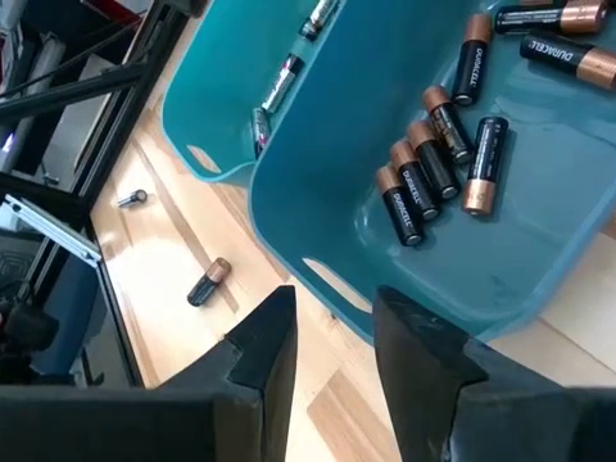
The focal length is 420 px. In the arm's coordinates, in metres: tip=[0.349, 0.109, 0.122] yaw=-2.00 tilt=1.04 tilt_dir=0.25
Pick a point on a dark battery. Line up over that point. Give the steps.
Dark battery: pixel (598, 66)
Going straight down, the gripper lands at: (514, 346)
Error right in the picture ≈ 0.060 m
Error up in the picture ≈ 0.111 m
Picture right, in the arm's axes = (cos(yaw), sin(yaw)) = (cos(-2.00), sin(-2.00)) = (-0.416, -0.909)
Picture up, in the arm's axes = (-sin(yaw), cos(yaw)) = (0.909, -0.416)
Move = error right × picture right + error up × picture up = 0.060 × (-0.416, -0.909) + 0.111 × (0.909, -0.416) = (0.076, -0.101) m
Target = tip + move = (0.349, 0.109) + (0.076, -0.101) = (0.425, 0.008) m
Distance to move = √(0.076² + (-0.101)²) = 0.126 m
Lined up to begin with (within 0.02 m)? 0.126 ≥ 0.02, so no
